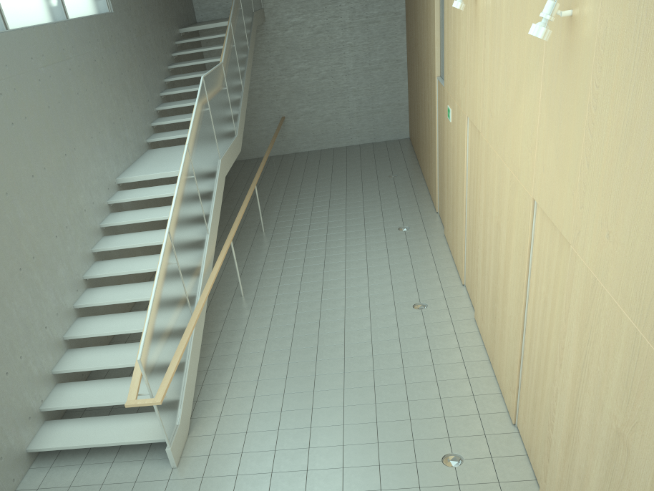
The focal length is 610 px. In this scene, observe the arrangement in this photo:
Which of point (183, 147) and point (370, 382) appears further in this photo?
point (183, 147)

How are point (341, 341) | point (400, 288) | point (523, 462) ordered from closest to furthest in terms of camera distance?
point (523, 462) → point (341, 341) → point (400, 288)

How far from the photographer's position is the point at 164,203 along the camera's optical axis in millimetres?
11358

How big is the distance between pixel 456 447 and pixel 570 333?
1.89m

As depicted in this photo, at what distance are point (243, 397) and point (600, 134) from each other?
4294mm

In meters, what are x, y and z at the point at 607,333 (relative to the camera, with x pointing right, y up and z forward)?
(1.44, -0.44, 3.18)

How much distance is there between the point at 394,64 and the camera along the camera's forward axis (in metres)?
16.2

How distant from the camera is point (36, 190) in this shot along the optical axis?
6.99 meters

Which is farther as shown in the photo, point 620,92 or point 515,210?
point 515,210

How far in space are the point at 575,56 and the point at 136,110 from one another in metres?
8.29

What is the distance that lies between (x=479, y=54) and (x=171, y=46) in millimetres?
8355

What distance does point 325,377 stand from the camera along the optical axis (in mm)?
6557

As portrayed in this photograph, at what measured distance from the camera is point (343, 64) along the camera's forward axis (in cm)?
1620

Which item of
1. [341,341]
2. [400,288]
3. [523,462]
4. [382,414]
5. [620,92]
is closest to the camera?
[620,92]

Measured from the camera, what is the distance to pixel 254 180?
442 inches

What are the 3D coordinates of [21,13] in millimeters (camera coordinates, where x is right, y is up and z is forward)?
(-3327, 2407, 7620)

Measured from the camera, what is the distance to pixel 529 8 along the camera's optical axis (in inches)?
188

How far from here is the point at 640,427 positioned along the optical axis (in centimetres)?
273

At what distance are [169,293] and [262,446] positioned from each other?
1.76 m

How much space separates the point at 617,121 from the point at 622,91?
12cm

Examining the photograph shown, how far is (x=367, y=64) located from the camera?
1619 centimetres

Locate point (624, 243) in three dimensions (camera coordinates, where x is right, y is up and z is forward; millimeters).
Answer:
(1385, -2, 3009)

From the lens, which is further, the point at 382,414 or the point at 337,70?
the point at 337,70
